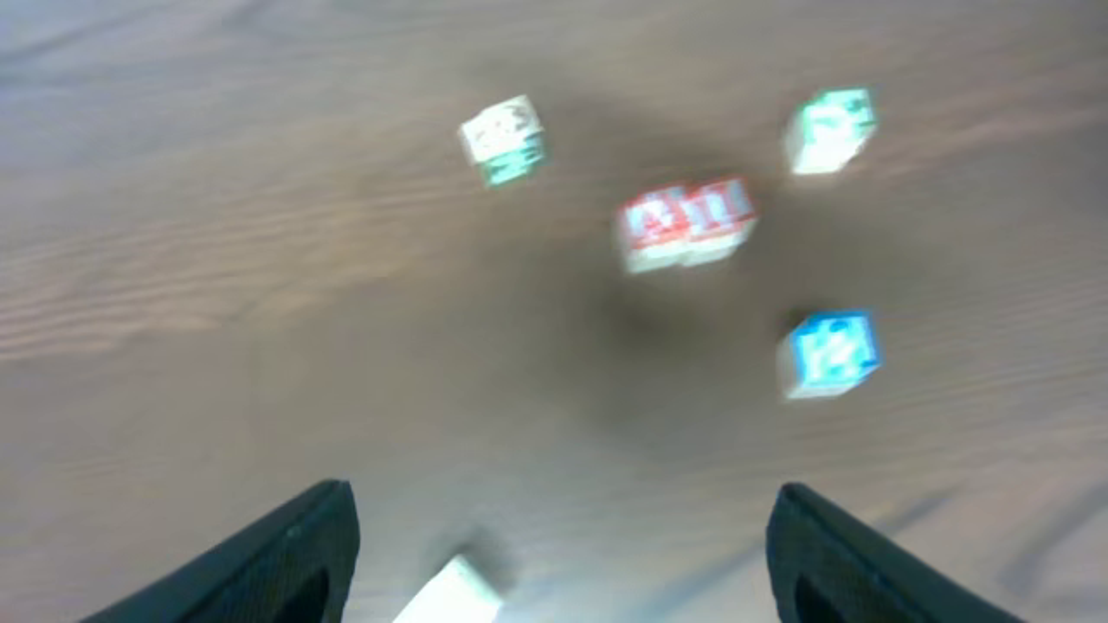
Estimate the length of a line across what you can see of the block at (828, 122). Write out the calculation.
Actual size ≈ 4.5 cm
Edge pixels: (825, 93), (834, 170)
Apparent size = √((834 - 825)² + (170 - 93)²) = 78 px
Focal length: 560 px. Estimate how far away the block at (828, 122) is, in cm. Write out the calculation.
Distance from the camera = focal length × actual size / apparent size = 560 × 4.5 / 78 = 32.3 cm
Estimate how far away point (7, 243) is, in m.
0.372
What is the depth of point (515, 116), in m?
0.347
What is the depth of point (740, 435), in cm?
29.2
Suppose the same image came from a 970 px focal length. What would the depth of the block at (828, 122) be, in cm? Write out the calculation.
Distance from the camera = focal length × actual size / apparent size = 970 × 4.5 / 78 = 56.0 cm
